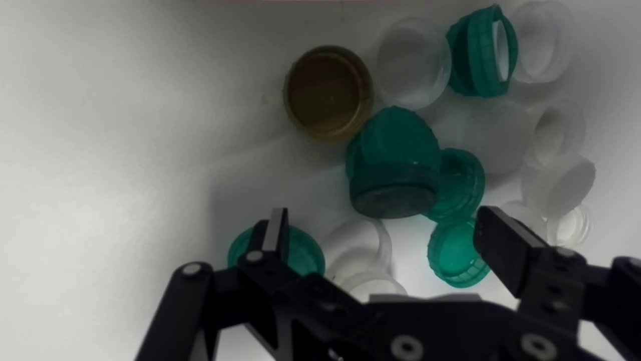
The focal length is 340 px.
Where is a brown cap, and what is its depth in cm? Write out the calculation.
Location: (328, 92)
Edges: (328, 45), (328, 141)
Apparent span = 141 − 45 = 96 px
Real span ≈ 4.1 cm
Distance from the camera = focal length × real span ÷ apparent span = 340 × 4.1 ÷ 96 = 14.5 cm
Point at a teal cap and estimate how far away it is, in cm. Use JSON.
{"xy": [455, 252], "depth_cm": 19.6}
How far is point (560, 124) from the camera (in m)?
0.205
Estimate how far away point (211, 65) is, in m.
0.141
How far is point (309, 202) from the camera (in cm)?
16.6
